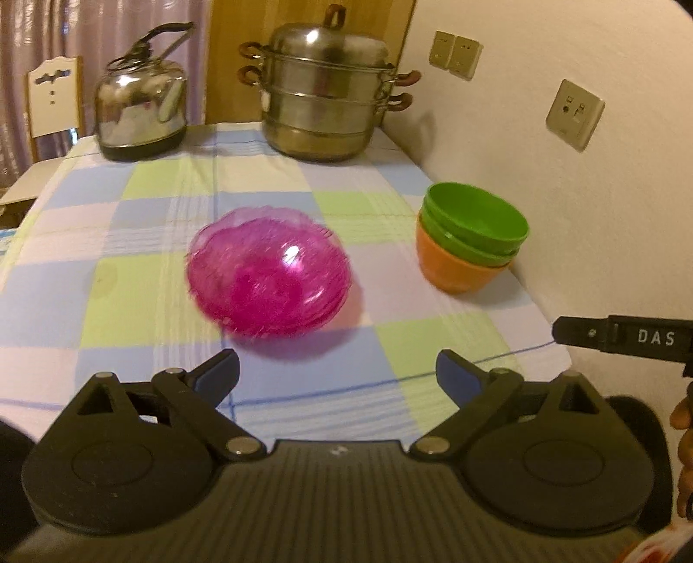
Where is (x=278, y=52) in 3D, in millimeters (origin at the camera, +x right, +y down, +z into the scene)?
(-110, -413, 493)

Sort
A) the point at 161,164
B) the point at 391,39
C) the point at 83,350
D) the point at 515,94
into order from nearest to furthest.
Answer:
the point at 83,350 → the point at 515,94 → the point at 161,164 → the point at 391,39

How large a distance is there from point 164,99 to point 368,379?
0.582m

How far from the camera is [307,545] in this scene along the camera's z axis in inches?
1.39

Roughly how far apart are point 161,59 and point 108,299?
46.6 centimetres

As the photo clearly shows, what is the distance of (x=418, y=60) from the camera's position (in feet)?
2.179

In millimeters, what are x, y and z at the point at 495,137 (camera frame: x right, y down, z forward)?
(287, -249, 501)

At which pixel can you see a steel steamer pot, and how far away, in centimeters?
(325, 95), 52.8 centimeters

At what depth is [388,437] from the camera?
281 mm

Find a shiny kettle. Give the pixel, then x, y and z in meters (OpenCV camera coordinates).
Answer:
[141,113], at (-0.382, -0.314, 0.489)

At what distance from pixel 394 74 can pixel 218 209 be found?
0.438m

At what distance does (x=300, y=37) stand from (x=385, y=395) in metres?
0.588

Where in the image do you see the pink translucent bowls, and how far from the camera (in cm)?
(269,272), 38.3 cm

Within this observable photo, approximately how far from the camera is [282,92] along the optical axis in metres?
0.536

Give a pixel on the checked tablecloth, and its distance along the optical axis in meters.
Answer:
(129,242), 0.395 meters

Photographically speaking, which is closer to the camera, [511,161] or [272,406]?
[272,406]

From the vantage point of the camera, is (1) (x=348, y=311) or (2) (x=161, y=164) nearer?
(1) (x=348, y=311)

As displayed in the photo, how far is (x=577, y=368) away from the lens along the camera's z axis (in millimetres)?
376

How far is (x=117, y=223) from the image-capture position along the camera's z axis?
41.7cm

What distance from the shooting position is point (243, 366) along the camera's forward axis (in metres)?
0.310

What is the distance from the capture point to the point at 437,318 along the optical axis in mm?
402
